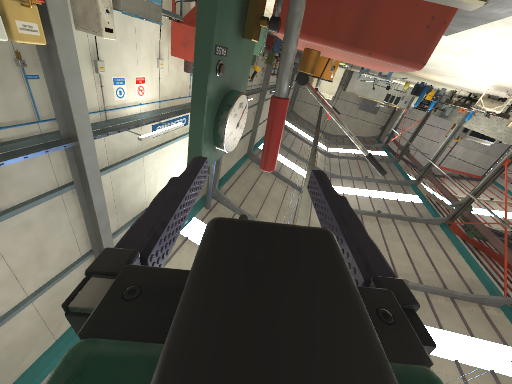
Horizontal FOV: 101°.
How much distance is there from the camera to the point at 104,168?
172.65 inches

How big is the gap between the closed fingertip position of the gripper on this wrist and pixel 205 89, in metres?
0.239

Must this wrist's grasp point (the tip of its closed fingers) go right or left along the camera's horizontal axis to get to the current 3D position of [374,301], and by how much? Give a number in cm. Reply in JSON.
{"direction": "right", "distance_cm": 3.1}

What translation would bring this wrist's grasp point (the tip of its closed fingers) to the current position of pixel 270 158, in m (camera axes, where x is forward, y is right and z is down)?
(0.106, 0.016, -0.028)

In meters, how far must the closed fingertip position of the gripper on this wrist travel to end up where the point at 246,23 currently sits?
0.323

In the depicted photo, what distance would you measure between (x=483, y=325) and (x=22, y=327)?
14965mm

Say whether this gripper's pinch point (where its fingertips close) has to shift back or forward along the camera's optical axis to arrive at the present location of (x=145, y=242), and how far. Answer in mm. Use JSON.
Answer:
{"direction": "back", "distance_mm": 86}

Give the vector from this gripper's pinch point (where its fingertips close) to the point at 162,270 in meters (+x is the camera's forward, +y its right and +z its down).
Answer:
(-0.107, -0.029, 0.038)

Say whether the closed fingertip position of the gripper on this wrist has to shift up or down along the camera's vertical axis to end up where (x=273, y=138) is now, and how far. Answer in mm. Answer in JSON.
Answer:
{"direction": "up", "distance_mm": 51}

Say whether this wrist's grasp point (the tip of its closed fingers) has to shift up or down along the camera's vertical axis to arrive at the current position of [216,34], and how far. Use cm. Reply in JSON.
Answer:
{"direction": "up", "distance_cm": 21.1}

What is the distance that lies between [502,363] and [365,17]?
42.285 feet

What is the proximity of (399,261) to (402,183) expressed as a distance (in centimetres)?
1051.4

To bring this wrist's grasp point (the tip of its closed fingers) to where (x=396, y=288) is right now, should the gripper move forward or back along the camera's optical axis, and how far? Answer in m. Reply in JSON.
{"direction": "back", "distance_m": 0.093}

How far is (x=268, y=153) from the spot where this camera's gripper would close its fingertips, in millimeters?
110

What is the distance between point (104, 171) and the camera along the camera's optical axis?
14.191ft

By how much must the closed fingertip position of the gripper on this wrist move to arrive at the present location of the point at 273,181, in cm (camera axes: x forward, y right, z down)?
(1540.5, 129.1, -76.1)

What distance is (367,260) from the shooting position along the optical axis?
8.7cm

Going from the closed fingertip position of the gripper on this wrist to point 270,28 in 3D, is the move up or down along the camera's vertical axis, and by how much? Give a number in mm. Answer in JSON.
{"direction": "up", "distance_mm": 256}

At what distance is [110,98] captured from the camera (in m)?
3.997

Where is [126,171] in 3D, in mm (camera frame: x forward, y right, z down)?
(5042, -3099, -491)
